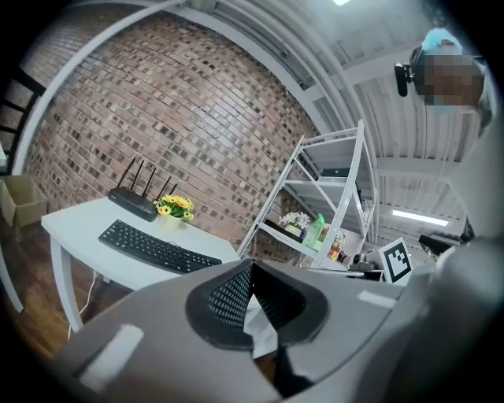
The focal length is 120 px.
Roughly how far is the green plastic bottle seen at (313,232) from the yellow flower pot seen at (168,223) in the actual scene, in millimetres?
~800 millimeters

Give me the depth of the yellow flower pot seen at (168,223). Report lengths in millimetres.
~501 millimeters

